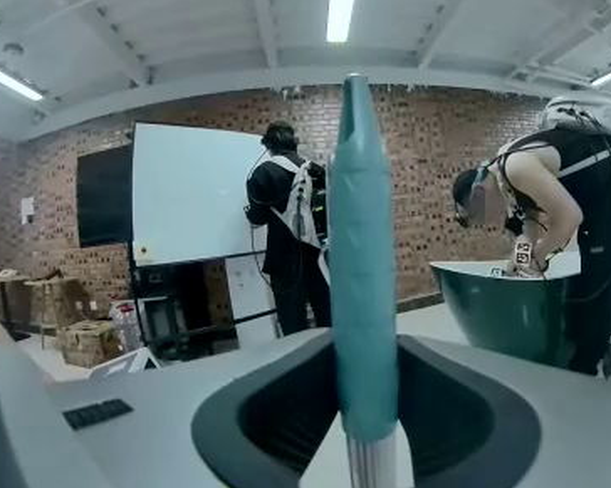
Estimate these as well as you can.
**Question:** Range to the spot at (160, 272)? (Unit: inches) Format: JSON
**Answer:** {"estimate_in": 75.4}

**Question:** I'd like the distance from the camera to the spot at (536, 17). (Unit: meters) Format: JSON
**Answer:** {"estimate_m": 1.215}

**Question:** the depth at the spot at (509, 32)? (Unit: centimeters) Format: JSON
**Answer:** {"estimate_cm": 153.4}

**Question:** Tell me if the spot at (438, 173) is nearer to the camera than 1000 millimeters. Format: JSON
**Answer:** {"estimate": false}

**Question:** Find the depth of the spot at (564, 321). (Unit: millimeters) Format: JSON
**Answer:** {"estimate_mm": 702}

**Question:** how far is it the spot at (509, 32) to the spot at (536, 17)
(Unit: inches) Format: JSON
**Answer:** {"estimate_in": 13.5}

